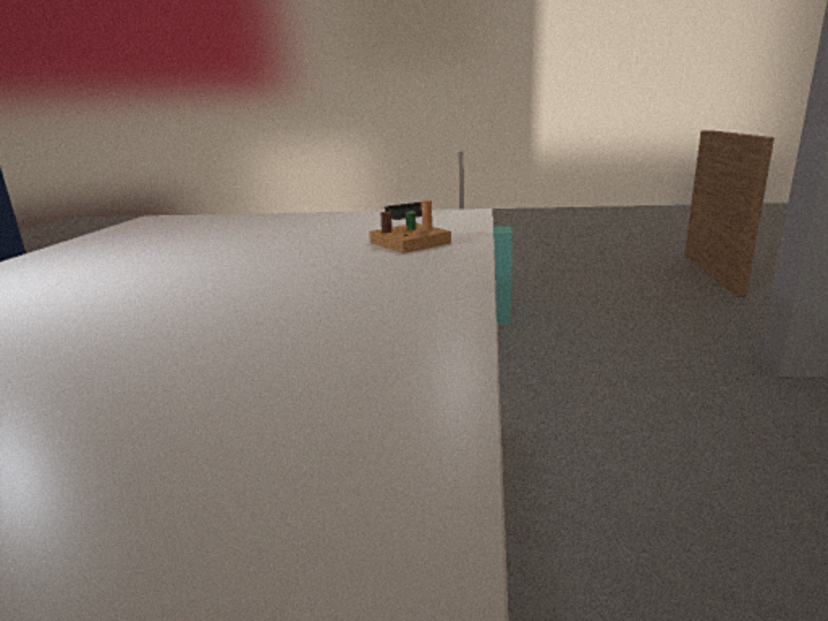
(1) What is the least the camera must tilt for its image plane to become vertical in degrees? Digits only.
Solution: 20
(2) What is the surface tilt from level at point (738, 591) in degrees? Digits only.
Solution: 0
